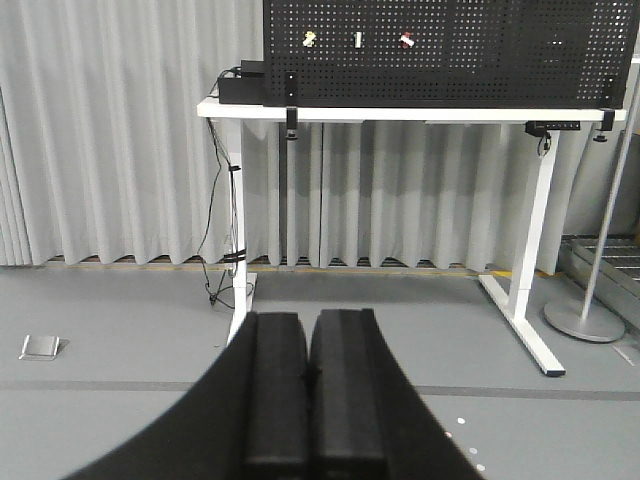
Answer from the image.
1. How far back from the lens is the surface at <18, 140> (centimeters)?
206.3 centimeters
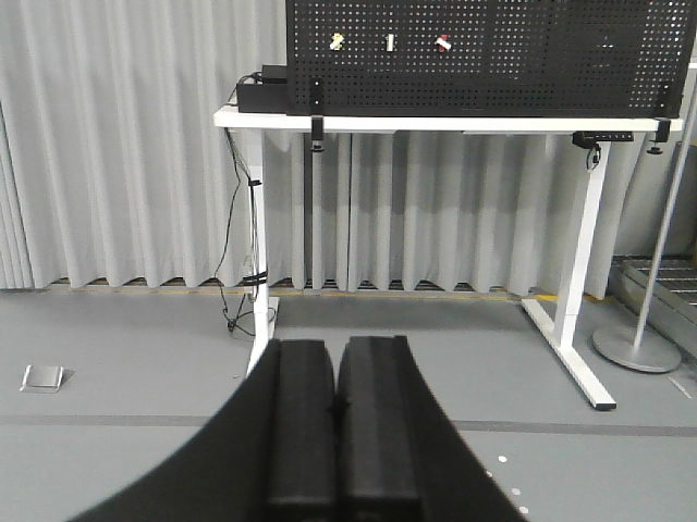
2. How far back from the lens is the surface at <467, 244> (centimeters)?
222.9 centimeters
